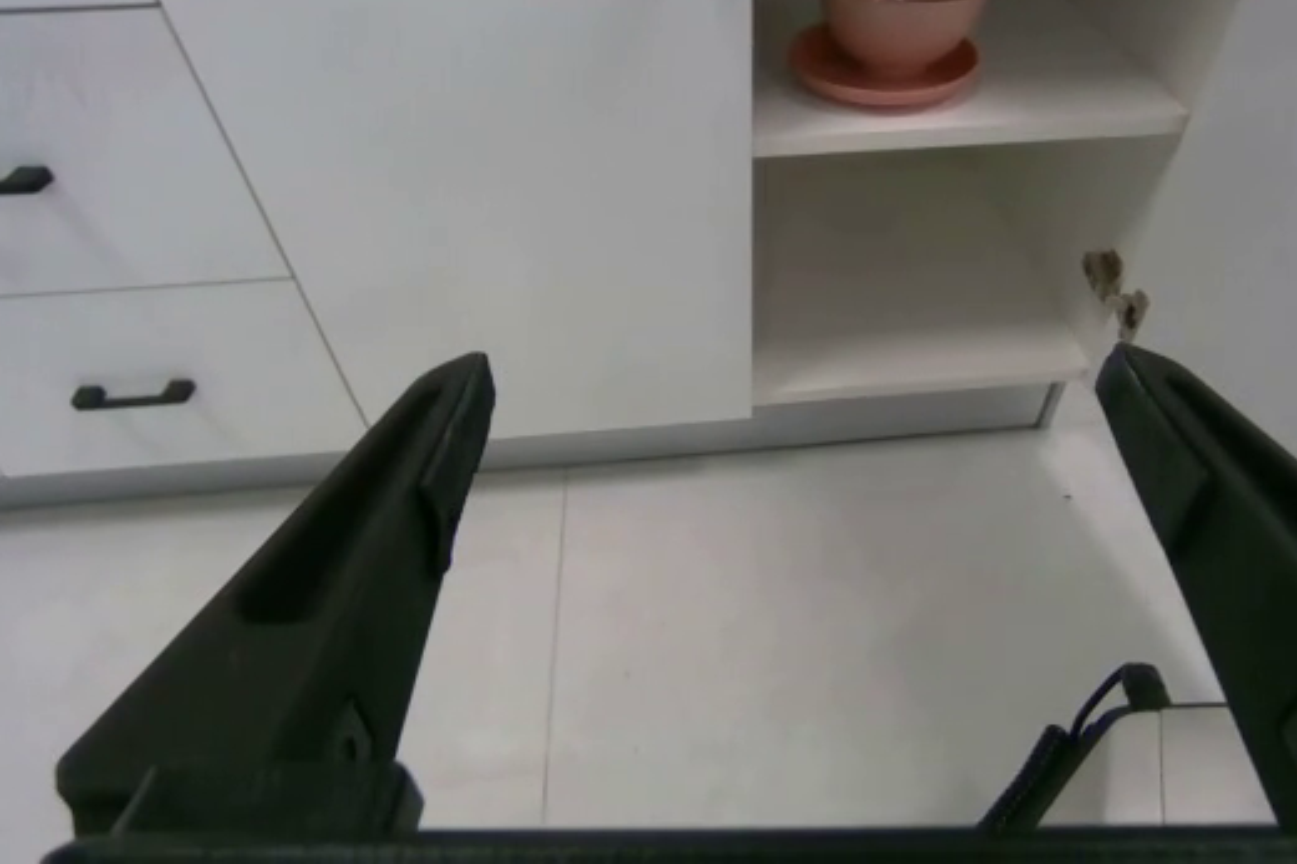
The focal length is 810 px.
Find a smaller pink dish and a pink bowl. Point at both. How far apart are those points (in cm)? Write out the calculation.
Smaller pink dish: pixel (832, 75), depth: about 69.4 cm
Pink bowl: pixel (899, 8), depth: about 65.5 cm
Offset in the image plane: about 6.3 cm
Depth offset = 69.4 - 65.5 = 3.9 cm
Total distance = sqrt(offset in the image plane^2 + depth offset^2) = sqrt(6.3^2 + 3.9^2) = 7.4 cm
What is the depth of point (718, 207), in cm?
67.6
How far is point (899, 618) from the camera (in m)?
0.803
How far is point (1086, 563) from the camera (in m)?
0.845
